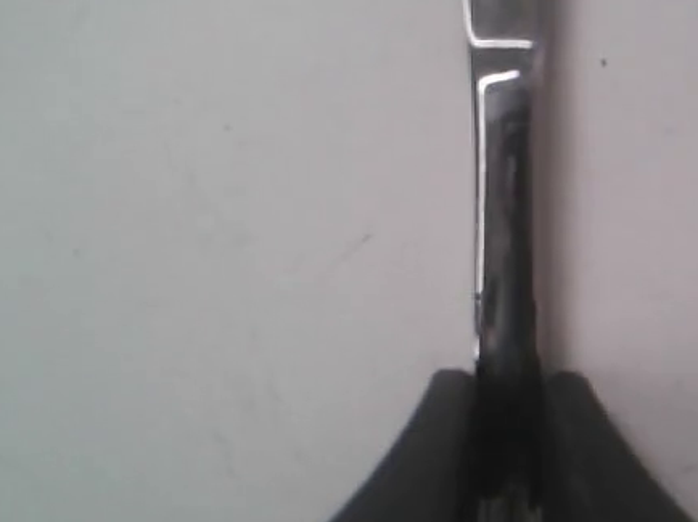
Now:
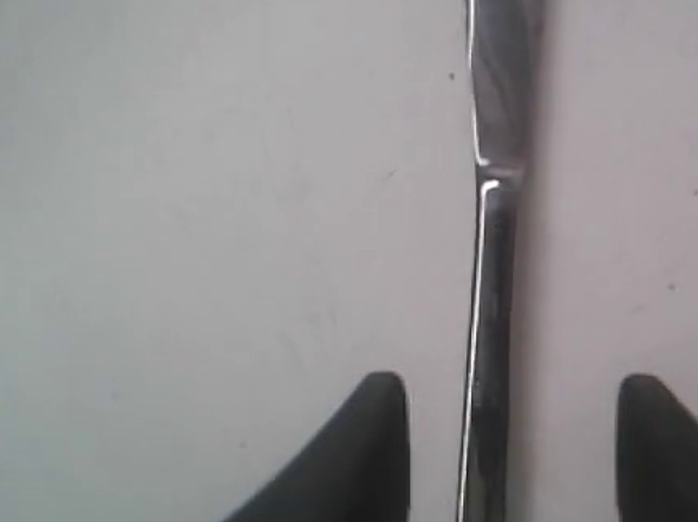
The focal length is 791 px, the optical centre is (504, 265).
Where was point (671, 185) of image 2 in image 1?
out of view
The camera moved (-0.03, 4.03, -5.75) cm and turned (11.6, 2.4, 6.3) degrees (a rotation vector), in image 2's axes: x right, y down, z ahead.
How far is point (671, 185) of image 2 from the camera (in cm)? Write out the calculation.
Match in image 1: out of view, so can't triangulate
Estimated depth ≈ 18.4 cm
